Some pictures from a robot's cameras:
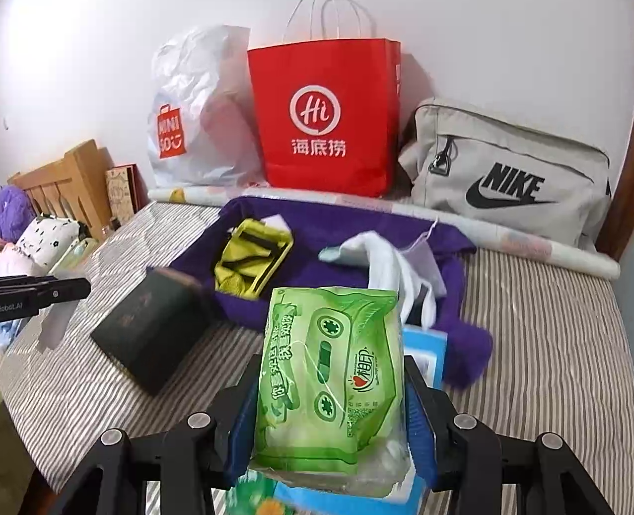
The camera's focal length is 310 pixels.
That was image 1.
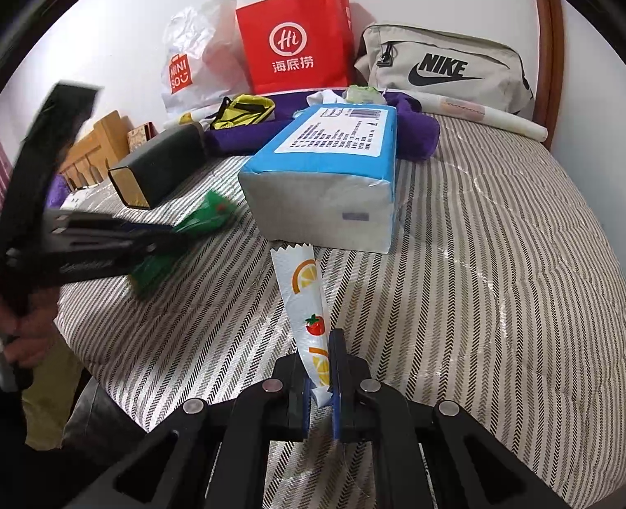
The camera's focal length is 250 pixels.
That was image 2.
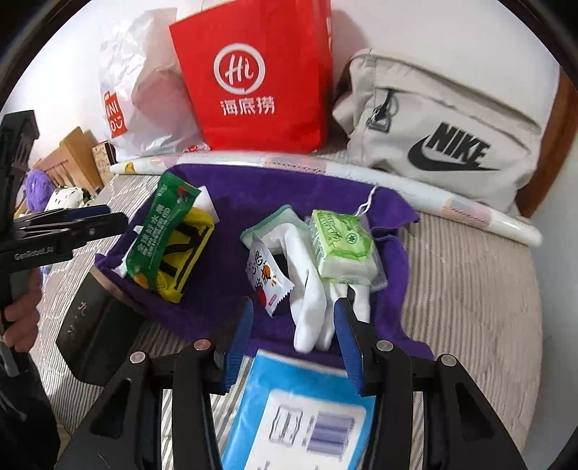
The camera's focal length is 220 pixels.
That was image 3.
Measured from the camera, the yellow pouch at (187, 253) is 8.6 inches away.
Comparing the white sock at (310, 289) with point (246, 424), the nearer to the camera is point (246, 424).
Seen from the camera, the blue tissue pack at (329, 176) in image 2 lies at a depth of 4.9 inches.
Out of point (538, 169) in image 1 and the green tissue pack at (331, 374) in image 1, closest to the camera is the green tissue pack at (331, 374) in image 1.
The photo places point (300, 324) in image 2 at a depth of 3.5 inches.
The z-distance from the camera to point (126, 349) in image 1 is 9.1 inches.
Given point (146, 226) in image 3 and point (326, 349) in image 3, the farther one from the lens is point (146, 226) in image 3.
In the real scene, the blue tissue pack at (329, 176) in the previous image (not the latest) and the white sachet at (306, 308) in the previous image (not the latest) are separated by 2.8 inches, point to point.
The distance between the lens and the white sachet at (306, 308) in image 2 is 3.5 inches.
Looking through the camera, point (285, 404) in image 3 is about 4.5 inches away.
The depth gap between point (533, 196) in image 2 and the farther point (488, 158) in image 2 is 2.3 inches.
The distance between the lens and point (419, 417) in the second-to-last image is 2.5 inches.
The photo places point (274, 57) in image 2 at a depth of 17.2 inches.
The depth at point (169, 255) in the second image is 7.0 inches.
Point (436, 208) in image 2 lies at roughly 7.3 inches from the camera.
